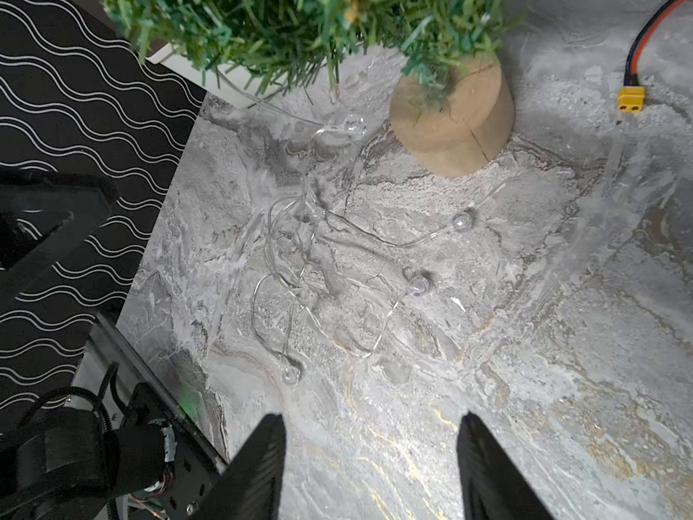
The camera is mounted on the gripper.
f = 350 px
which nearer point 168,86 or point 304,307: Point 304,307.
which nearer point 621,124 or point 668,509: Point 668,509.
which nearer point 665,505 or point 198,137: Point 665,505.
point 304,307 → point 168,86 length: 48.3 cm.
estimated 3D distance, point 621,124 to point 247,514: 30.3 cm.
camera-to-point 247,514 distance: 6.9 cm.
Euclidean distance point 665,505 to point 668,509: 0.2 cm.
